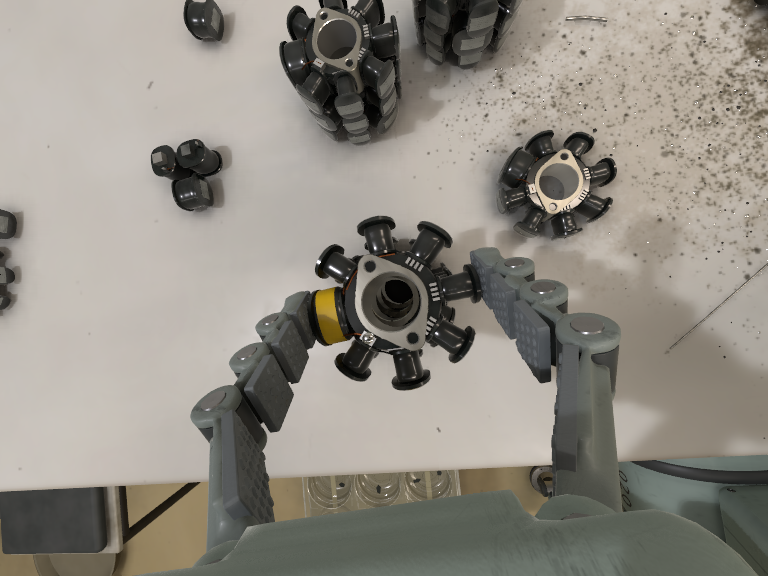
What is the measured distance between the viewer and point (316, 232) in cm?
28.9

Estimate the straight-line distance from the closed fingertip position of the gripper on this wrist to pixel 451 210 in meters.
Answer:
0.156

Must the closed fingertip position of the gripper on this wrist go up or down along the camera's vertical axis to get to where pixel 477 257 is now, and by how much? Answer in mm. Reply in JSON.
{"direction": "up", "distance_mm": 21}

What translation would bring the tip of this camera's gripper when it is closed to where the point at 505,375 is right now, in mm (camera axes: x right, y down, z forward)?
(103, 71, 111)

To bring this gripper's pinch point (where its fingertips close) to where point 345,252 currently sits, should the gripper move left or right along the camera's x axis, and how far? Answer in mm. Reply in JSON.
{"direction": "left", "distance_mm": 41}

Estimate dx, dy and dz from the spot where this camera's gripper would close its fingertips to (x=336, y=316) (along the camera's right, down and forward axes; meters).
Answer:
(-0.028, 0.008, -0.002)

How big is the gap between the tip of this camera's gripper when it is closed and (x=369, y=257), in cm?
2.4

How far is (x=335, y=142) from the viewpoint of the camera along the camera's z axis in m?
0.289

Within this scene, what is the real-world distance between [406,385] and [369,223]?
0.081m

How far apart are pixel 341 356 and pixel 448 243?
8.2 cm

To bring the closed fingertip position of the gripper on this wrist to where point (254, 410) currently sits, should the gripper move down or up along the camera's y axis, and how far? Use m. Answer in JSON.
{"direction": "down", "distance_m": 0.038}

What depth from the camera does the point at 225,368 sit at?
297 mm

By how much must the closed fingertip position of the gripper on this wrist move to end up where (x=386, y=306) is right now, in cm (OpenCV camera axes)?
(-0.2, 0.9, 9.2)

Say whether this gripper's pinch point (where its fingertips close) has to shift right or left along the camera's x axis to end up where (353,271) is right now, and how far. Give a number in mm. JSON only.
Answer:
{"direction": "left", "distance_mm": 19}

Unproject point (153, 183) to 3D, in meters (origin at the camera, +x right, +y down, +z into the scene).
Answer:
(-0.245, -0.111, 0.315)

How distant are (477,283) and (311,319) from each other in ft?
0.273

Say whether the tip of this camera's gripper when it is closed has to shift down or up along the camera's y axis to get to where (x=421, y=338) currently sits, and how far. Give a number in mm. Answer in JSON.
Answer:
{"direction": "down", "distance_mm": 18}

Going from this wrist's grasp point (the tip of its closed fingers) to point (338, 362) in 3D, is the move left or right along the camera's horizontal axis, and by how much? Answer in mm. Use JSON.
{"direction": "left", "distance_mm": 27}

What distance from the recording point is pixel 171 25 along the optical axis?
319 millimetres

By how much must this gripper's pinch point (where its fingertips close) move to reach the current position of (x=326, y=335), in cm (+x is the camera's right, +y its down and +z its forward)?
(-3.3, 1.8, 0.1)
